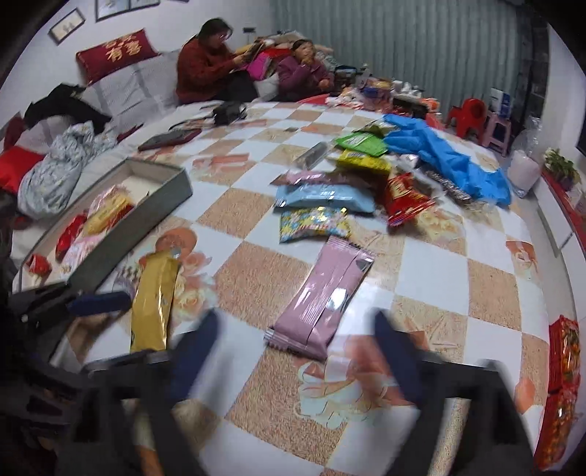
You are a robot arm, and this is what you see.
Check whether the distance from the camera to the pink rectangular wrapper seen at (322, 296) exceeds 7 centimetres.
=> Yes.
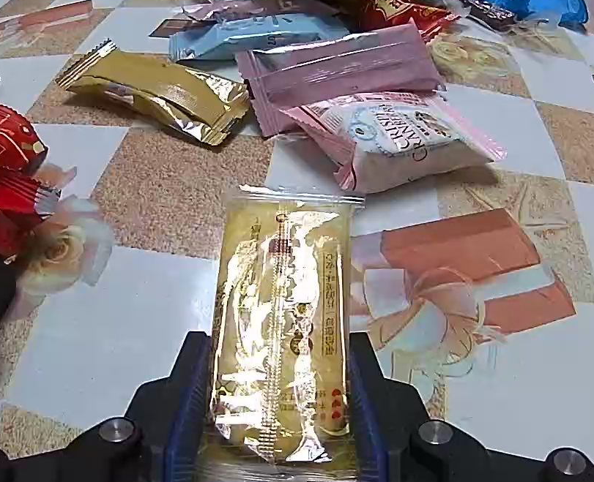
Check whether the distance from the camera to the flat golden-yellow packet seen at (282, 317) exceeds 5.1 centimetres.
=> Yes.
